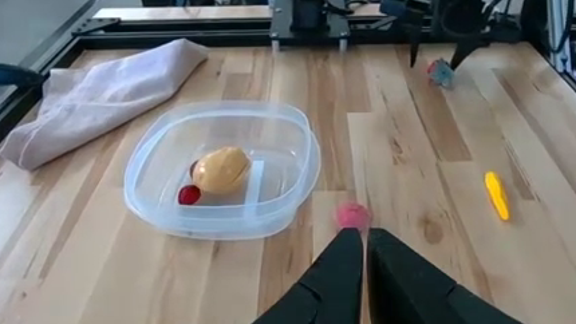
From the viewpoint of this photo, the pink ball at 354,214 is 0.402 m away.
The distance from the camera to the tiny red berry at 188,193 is 0.430 m.
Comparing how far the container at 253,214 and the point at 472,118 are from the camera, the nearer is the container at 253,214.
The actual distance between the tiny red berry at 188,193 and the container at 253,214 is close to 0.079 m.
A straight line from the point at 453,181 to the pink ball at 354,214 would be 0.118 m long.
